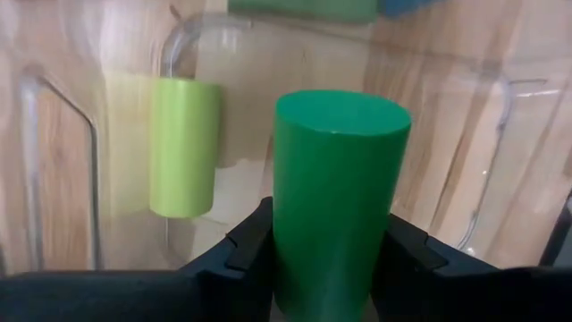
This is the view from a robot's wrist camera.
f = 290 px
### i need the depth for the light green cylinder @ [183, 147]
0.124 m

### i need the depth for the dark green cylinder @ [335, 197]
0.062 m

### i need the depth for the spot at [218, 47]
0.143 m

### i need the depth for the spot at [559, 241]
0.261 m

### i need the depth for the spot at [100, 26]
0.127 m

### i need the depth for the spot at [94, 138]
0.139 m

